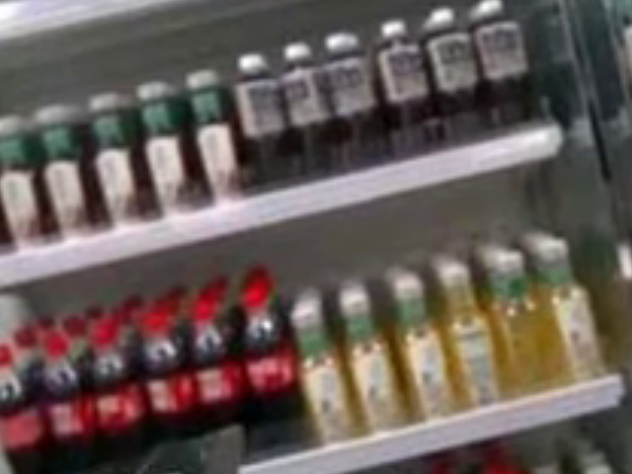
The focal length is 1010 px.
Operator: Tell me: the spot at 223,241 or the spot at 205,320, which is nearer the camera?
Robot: spot at 205,320
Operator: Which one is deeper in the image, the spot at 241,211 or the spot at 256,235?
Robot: spot at 256,235
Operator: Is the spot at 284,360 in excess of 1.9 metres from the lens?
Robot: no
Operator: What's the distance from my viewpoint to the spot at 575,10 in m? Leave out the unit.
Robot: 1.28
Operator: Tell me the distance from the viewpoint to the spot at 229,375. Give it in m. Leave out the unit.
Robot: 1.40
